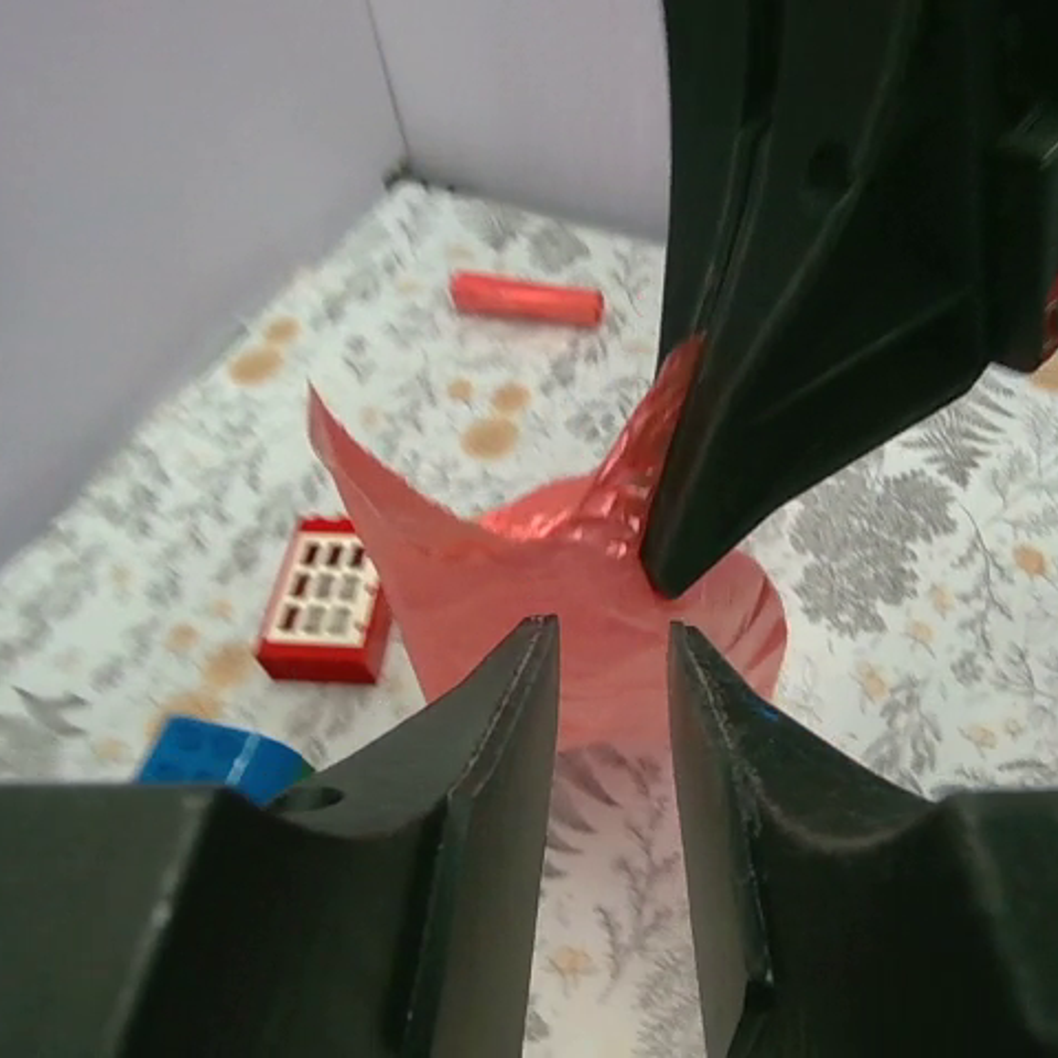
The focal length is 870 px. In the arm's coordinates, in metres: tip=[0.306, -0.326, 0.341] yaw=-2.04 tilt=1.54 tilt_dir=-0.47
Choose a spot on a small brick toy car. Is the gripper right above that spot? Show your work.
Small brick toy car: at (325, 629)
Going straight down, the gripper lands at: (629, 997)
Offset right in the picture ≈ -0.169 m
Offset up in the picture ≈ 0.178 m
Picture right, in the arm's axes = (cos(yaw), sin(yaw)) = (cos(-2.04), sin(-2.04)) = (-0.452, -0.892)
Picture up, in the arm's axes = (-sin(yaw), cos(yaw)) = (0.892, -0.452)
Move = offset right × picture right + offset up × picture up = -0.169 × (-0.452, -0.892) + 0.178 × (0.892, -0.452) = (0.235, 0.070) m
Target = tip + move = (0.306, -0.326) + (0.235, 0.070) = (0.541, -0.256) m
Distance to move = √(0.235² + 0.070²) = 0.245 m
Lined up (within 0.02 m)? 0.245 ≥ 0.02, so no
